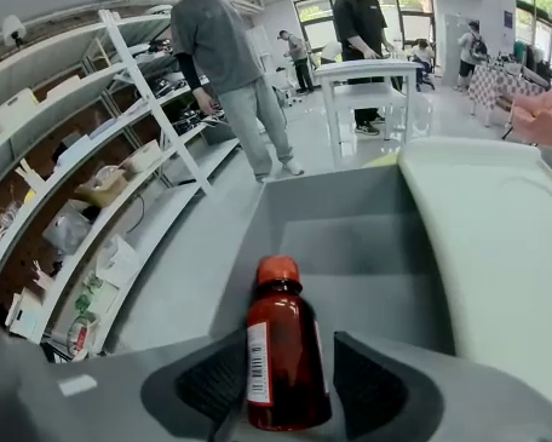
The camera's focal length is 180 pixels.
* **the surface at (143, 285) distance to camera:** 1.30 m
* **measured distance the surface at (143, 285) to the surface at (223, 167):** 1.59 m
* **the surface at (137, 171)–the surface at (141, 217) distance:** 0.68 m
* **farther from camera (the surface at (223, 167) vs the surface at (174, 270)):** The surface at (223, 167)
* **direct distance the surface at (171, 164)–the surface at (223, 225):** 1.28 m
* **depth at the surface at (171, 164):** 2.09 m
